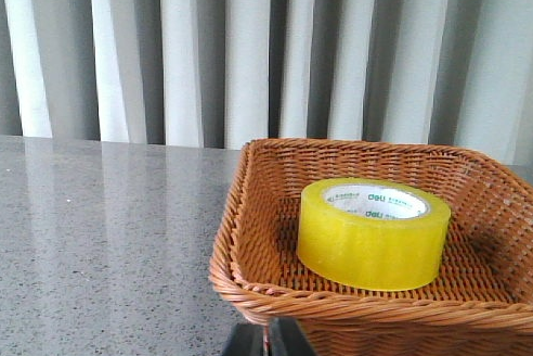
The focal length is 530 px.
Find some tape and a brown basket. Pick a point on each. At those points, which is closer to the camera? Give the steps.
Tape: pixel (373, 234), depth: about 35.5 cm
Brown basket: pixel (519, 316), depth: about 24.5 cm
Comparison: 24.5 < 35.5
Closer: brown basket
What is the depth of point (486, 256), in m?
0.43
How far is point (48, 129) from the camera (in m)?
0.76
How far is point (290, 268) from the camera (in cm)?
40.5
